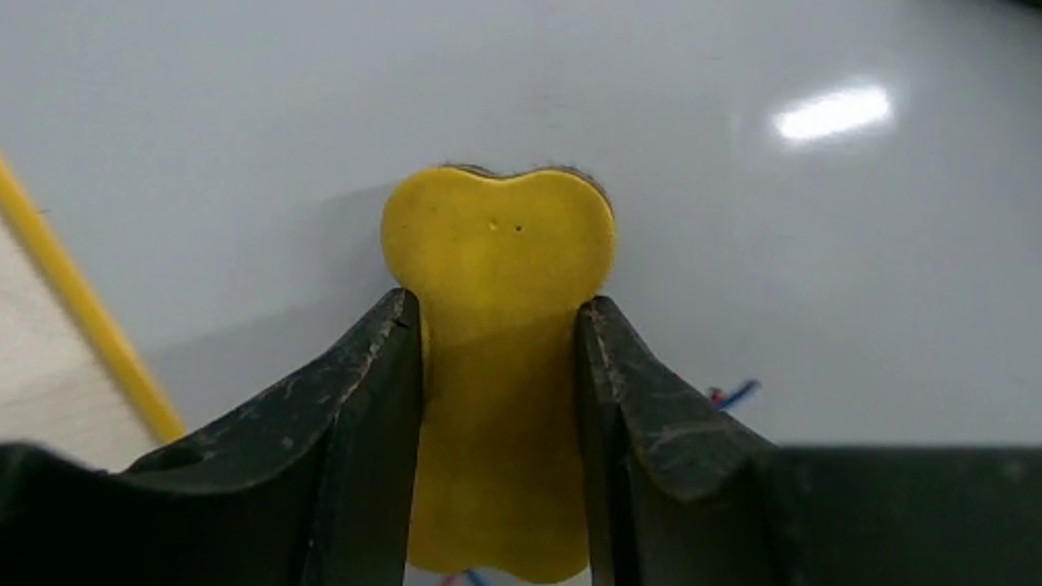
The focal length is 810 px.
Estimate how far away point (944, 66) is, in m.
0.15
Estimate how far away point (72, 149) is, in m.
0.18
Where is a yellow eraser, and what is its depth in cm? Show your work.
Position in the image: (500, 260)
Edge pixels: (490, 567), (498, 178)
Span in pixels = √((498 - 490)² + (567 - 178)²) = 389 px
True span ≈ 6.6 cm
Depth = focal length · true span / span in pixels = 810 · 6.6 / 389 = 13.7 cm
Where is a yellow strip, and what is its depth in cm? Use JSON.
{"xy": [11, 202], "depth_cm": 17.0}
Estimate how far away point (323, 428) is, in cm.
8.4
